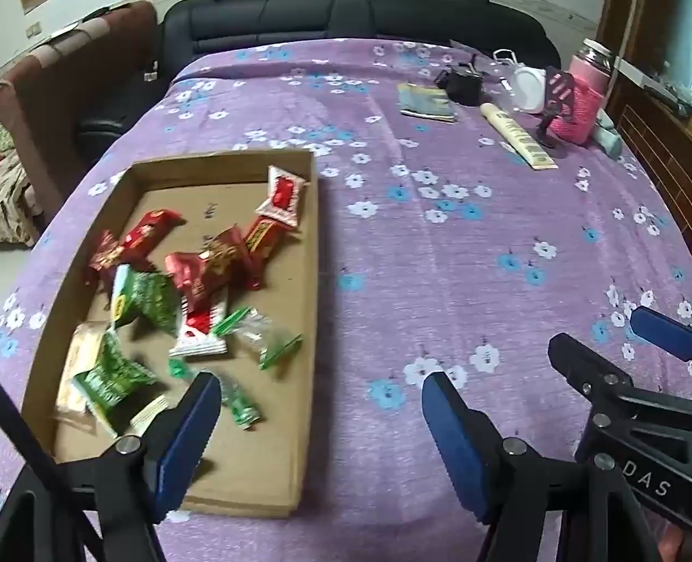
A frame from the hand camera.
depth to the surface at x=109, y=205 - 26.2 cm
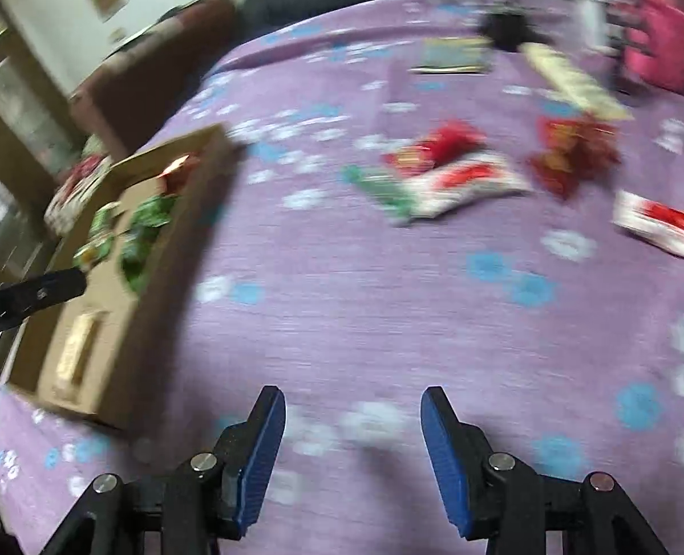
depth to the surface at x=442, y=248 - 19.6 cm
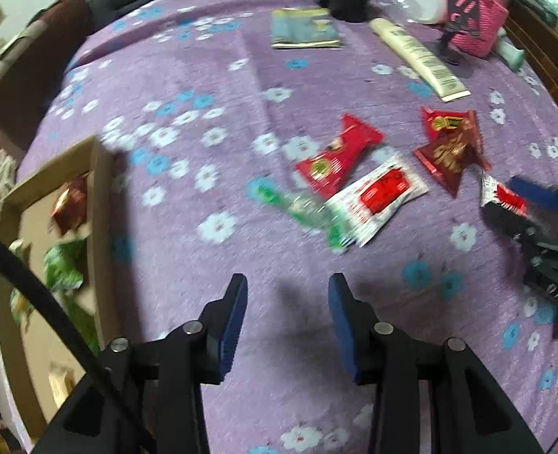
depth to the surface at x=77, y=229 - 18.0 cm
